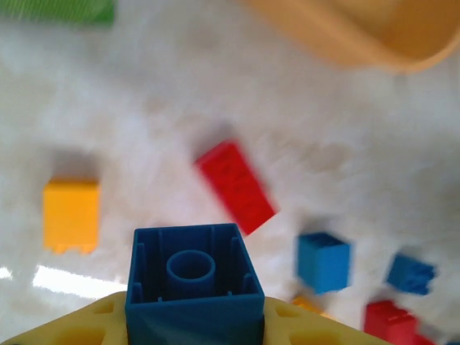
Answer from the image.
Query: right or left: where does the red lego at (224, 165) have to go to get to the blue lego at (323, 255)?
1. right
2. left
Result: 1.
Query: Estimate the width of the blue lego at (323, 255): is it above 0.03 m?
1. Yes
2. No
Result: 1.
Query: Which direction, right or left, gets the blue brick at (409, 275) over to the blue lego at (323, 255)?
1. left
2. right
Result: 1.
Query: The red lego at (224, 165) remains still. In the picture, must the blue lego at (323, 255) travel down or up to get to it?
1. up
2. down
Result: 1.
